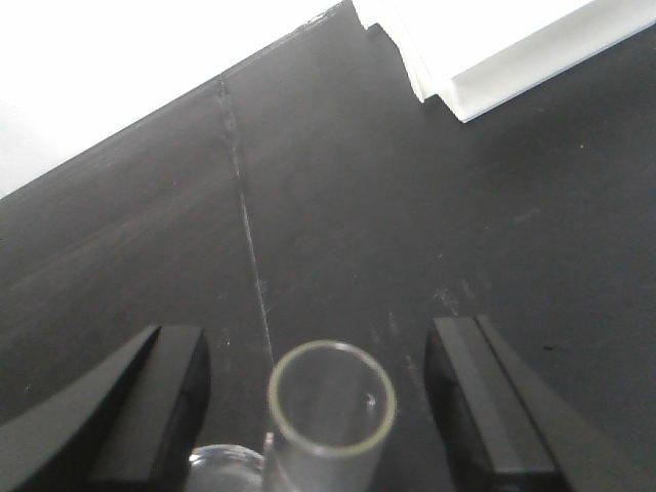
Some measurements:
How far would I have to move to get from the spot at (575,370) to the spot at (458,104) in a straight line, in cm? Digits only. 17.2
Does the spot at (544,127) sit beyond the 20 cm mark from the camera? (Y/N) Y.
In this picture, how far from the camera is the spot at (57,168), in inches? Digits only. 22.9
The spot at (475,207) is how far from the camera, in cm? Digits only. 28.6
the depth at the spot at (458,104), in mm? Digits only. 316
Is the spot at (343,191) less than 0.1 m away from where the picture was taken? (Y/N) N.
